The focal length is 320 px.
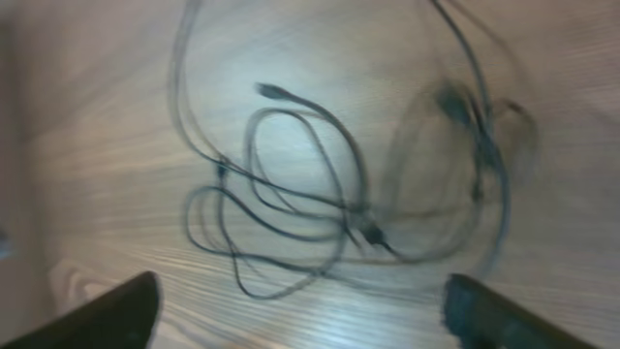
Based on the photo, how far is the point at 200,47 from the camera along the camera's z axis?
1.217 ft

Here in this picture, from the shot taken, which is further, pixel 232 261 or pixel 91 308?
pixel 232 261

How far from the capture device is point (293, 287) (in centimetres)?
33.8

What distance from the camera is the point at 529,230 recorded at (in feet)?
0.706

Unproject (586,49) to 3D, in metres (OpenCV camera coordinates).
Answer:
(0.170, -0.075, 0.189)

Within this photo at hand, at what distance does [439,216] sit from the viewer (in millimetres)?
247

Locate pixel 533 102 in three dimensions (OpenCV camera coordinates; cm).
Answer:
(15.0, -4.7, 20.6)

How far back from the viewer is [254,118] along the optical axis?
1.109ft

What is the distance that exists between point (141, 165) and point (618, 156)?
0.518 metres

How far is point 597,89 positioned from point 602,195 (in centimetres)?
6.5

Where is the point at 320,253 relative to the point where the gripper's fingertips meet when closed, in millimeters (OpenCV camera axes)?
(14, 45, 218)

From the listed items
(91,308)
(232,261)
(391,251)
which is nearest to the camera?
(91,308)

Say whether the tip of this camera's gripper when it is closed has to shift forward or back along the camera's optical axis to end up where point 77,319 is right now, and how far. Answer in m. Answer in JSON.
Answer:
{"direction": "back", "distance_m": 0.032}

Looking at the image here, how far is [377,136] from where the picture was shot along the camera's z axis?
26.7 centimetres

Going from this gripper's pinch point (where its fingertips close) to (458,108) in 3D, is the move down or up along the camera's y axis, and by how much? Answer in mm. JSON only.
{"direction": "up", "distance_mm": 83}

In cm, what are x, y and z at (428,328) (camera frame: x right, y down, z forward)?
(10.2, 13.0, 26.2)

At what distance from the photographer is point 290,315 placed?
0.345 meters

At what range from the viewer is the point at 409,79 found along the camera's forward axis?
24.7cm

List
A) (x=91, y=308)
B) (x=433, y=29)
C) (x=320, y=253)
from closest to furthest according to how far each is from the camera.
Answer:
(x=91, y=308)
(x=433, y=29)
(x=320, y=253)

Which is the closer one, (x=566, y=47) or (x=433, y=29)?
(x=566, y=47)

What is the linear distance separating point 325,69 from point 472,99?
0.125 meters

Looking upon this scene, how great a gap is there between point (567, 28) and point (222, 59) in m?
0.305

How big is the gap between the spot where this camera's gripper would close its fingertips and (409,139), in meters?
0.189

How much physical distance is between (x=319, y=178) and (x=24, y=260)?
2.675 ft

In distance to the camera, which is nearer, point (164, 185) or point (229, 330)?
point (229, 330)

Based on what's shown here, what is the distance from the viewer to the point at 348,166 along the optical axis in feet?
0.935

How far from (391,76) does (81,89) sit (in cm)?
55.2
